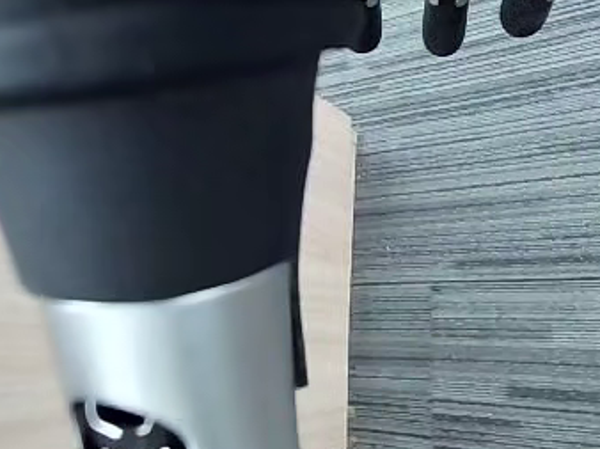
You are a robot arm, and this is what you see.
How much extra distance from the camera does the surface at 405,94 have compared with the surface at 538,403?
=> 15.6 centimetres
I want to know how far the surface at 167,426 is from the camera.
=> 5.8 centimetres
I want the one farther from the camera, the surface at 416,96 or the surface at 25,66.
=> the surface at 416,96
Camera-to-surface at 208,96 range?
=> 5.1 centimetres
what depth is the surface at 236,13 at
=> 4.9 centimetres
